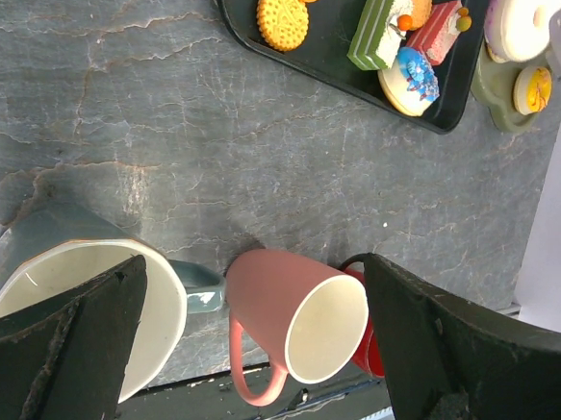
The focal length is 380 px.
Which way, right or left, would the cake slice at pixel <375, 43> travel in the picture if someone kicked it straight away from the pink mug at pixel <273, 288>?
right
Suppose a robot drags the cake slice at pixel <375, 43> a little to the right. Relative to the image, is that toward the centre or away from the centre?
away from the centre
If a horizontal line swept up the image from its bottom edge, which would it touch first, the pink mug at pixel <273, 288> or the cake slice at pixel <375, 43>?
the pink mug
